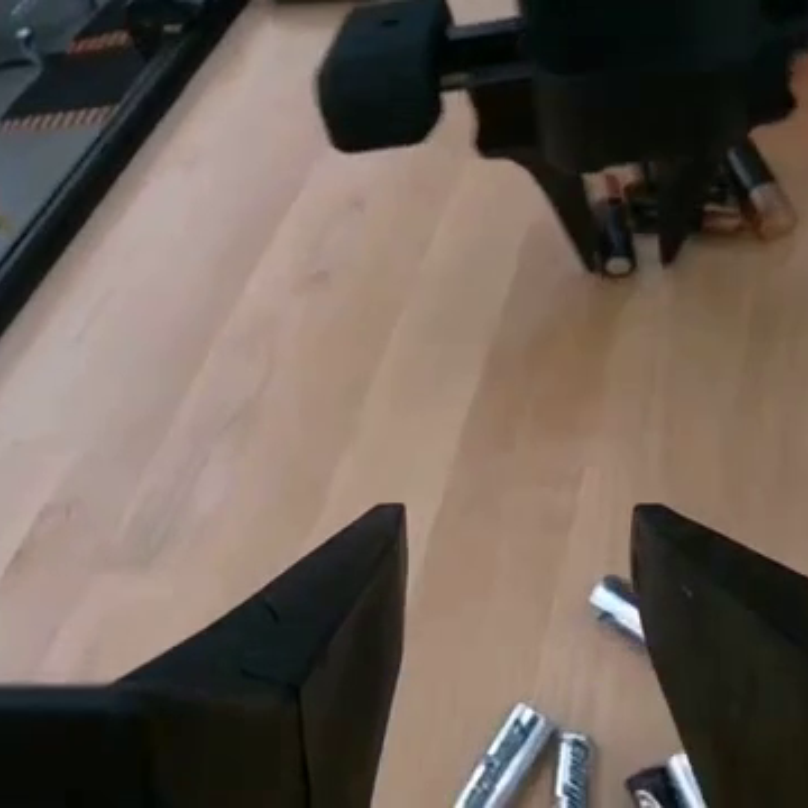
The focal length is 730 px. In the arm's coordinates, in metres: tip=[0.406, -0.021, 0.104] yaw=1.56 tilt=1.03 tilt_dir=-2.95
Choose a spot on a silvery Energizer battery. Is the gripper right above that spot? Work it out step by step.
Silvery Energizer battery: pixel (512, 753)
Spot straight below the gripper: (634, 722)
Error right in the picture ≈ -0.033 m
Error up in the picture ≈ -0.006 m
Picture right, in the arm's axes = (cos(yaw), sin(yaw)) = (cos(1.56), sin(1.56)) = (0.011, 1.000)
Picture up, in the arm's axes = (-sin(yaw), cos(yaw)) = (-1.000, 0.011)
Move = error right × picture right + error up × picture up = -0.033 × (0.011, 1.000) + (-0.006) × (-1.000, 0.011) = (0.006, -0.033) m
Target = tip + move = (0.406, -0.021) + (0.006, -0.033) = (0.412, -0.054) m
Distance to move = √(0.006² + (-0.033)²) = 0.034 m
Lined up (within 0.02 m)? 0.034 ≥ 0.02, so no
